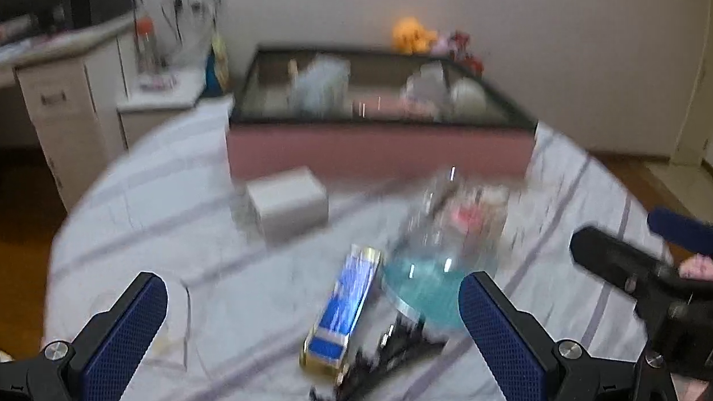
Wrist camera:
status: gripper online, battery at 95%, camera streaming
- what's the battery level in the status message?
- 95%
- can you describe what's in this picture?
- a round white table with grey streaks holds a blue and gold rectangular item, a small white box, a clear container with a teal base and a dark toothed clip. behind them is a big pink box with a dark rim and some things inside. black gripper fingers show at the bottom, and there's a white desk or cabinet in the background on the left.
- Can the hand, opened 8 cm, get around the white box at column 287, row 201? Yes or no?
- Yes
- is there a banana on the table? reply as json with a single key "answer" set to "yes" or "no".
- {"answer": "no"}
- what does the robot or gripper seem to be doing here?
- it seems to be reaching toward the small items on the table, maybe to pick one up.
